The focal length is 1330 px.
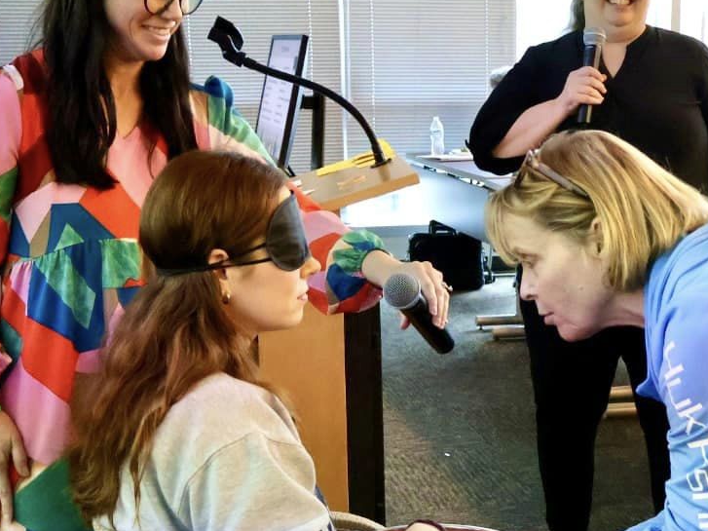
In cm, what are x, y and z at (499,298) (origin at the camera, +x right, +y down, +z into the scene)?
(76, 17, 695)

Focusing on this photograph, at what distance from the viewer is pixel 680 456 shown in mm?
1344

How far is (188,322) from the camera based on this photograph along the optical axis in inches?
56.9

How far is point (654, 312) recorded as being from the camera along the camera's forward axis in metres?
1.36

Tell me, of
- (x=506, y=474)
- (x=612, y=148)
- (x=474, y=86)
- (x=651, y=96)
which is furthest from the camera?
(x=474, y=86)

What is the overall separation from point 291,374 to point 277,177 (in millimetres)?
1371

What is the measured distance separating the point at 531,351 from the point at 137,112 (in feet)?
4.69

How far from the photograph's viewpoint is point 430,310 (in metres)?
1.70

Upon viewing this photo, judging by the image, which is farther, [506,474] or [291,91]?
[506,474]

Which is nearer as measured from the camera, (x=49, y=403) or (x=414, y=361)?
(x=49, y=403)

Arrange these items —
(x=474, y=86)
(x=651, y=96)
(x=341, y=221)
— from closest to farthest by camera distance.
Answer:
1. (x=341, y=221)
2. (x=651, y=96)
3. (x=474, y=86)

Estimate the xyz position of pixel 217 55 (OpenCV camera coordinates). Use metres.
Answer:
(-0.72, -1.11, 7.26)

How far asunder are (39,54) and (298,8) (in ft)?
19.4

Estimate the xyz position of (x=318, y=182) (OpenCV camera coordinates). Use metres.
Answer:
(-0.07, -0.17, 2.81)

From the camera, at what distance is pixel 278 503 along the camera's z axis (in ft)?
4.38

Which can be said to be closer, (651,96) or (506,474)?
(651,96)

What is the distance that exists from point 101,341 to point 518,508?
2.20 m

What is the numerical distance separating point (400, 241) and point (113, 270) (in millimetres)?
6139

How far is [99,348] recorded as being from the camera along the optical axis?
164 cm

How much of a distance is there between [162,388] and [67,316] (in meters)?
0.27

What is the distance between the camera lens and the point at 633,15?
286 centimetres

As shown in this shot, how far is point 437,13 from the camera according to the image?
7.61m

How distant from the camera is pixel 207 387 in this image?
4.63ft
